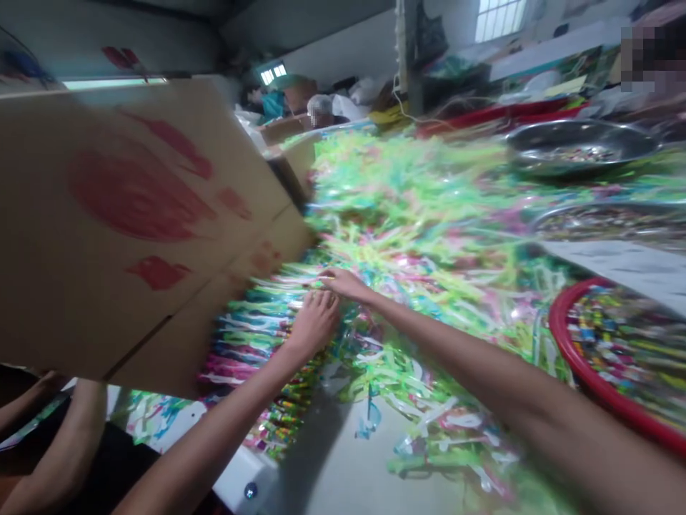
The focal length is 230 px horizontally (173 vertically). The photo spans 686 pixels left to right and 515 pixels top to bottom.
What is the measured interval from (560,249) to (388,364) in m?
0.47

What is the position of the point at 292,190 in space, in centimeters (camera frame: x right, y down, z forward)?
(-17.9, -31.1, 77.7)

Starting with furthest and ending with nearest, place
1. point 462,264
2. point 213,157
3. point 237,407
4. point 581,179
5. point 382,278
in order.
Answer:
point 581,179 > point 382,278 > point 462,264 > point 213,157 > point 237,407

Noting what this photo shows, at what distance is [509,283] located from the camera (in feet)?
1.62

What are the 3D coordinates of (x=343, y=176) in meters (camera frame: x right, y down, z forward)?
(0.000, -0.396, 0.843)

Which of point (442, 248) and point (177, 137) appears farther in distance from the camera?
point (442, 248)

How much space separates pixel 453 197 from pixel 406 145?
0.35m

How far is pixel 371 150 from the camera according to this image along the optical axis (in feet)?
2.83

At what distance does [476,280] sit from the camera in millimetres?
548

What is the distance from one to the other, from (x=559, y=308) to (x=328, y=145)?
103.0 centimetres

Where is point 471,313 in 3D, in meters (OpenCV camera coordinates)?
(0.259, 0.150, 0.482)

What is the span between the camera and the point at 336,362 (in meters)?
0.48

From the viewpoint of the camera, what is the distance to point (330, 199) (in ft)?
2.70

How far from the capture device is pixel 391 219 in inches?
30.58

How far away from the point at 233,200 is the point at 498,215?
0.68m

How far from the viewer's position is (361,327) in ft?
1.73

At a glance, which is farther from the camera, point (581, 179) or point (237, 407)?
point (581, 179)

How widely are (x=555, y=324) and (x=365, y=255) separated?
1.454 feet

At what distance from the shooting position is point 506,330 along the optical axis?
41.0cm

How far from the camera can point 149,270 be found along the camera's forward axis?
35.3 cm

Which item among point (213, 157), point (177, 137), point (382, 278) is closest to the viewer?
point (177, 137)

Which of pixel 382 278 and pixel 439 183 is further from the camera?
pixel 439 183

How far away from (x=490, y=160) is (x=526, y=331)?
2.911 ft
